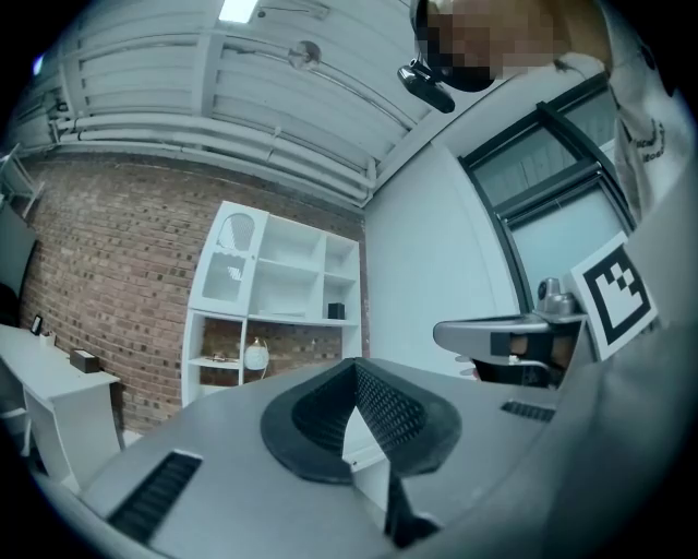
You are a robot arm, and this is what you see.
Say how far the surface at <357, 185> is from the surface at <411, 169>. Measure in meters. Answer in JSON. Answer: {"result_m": 0.565}
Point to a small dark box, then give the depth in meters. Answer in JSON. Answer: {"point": [336, 310], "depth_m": 1.089}
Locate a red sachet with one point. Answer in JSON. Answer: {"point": null}
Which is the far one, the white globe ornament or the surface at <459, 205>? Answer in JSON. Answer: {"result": "surface at <459, 205>"}
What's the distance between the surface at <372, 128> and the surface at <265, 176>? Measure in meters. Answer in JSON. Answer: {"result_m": 1.128}
